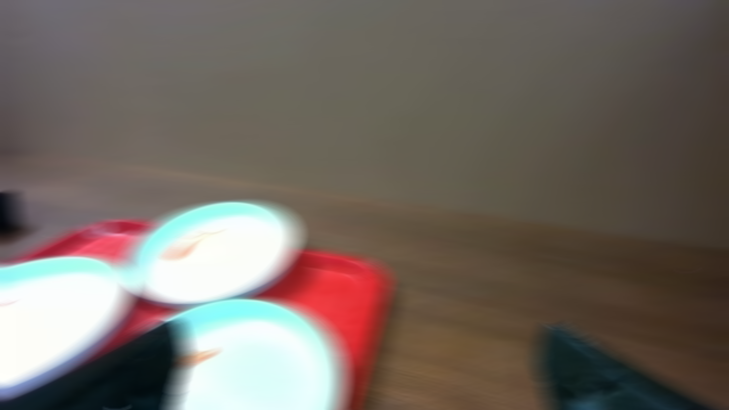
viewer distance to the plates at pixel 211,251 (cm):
44.1
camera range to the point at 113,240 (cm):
47.5
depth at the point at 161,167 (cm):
73.3
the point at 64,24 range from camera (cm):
65.3
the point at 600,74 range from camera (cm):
48.7
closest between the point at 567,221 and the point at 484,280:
point at 484,280
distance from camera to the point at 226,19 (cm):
57.9
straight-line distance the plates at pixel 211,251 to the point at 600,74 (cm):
55.0
